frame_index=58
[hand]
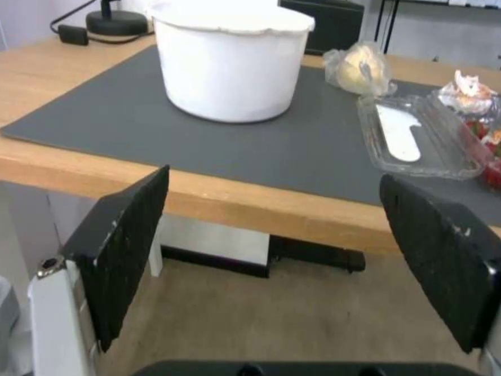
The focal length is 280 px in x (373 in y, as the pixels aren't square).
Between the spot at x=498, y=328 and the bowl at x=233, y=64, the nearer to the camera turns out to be the spot at x=498, y=328.
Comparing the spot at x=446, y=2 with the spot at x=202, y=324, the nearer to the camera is the spot at x=202, y=324.
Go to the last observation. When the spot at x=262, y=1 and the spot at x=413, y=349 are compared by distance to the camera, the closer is the spot at x=262, y=1.
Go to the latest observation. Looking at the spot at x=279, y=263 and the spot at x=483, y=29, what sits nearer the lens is the spot at x=279, y=263.
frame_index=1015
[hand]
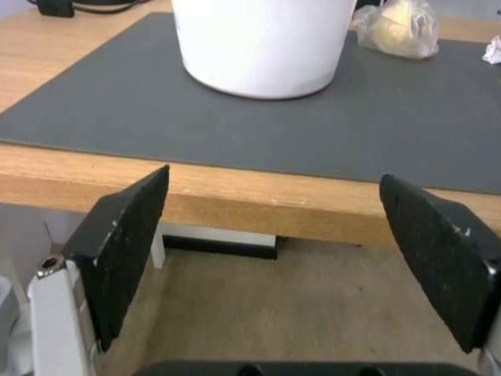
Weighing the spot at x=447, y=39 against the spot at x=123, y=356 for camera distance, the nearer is the spot at x=447, y=39.
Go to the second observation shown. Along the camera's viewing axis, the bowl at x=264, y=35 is twenty-four centimetres out.
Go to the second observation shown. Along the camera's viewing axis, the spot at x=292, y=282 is one hundred twelve centimetres out.
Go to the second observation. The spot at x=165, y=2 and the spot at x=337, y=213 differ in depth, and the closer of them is the spot at x=337, y=213.
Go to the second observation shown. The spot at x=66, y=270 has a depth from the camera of seven centimetres.
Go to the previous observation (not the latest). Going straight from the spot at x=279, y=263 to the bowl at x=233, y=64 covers one hundred eight centimetres.
